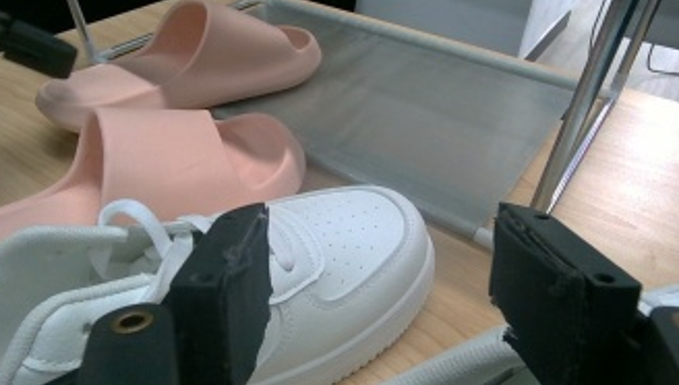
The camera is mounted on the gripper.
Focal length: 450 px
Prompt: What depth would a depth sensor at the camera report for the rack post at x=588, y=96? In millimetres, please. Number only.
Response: 206

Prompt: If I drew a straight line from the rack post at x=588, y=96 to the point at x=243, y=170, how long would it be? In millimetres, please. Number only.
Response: 213

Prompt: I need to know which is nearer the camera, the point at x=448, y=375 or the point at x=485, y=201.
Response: point at x=448, y=375

